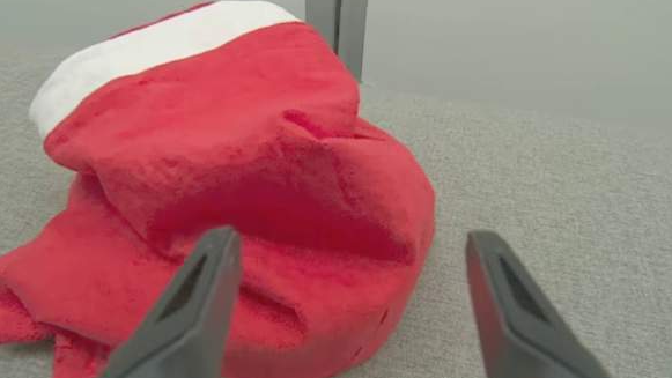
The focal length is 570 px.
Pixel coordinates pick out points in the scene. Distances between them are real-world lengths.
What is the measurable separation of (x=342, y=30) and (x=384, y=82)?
8.3 centimetres

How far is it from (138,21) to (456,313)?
2.167ft

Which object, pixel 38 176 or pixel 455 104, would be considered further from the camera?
pixel 455 104

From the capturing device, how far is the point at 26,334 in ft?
0.650

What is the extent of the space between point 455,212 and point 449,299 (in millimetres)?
63

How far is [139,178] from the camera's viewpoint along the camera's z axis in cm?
17.6

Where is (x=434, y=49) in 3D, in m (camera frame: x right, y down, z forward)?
(0.118, -0.168, 0.688)

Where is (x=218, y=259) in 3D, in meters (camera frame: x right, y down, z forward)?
(-0.020, 0.012, 0.096)

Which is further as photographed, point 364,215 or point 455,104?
point 455,104

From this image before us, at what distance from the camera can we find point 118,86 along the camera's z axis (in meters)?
0.220

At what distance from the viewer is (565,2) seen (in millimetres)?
630

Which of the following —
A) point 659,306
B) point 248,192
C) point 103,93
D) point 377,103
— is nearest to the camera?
point 248,192

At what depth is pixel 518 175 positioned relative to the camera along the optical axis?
321 mm

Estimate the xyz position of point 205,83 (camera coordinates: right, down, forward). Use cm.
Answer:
(-4.9, -4.0, 21.6)

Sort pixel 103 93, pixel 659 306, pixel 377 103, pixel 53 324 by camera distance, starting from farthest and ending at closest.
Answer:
pixel 377 103
pixel 659 306
pixel 103 93
pixel 53 324

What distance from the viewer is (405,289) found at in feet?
0.618

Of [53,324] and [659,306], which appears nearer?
[53,324]

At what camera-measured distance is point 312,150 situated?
15.6 cm

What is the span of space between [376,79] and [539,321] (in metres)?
0.659

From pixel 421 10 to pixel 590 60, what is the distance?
0.661 feet

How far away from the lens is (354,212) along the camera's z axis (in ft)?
0.558

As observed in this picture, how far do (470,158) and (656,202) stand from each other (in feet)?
0.335

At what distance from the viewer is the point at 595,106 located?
683 millimetres
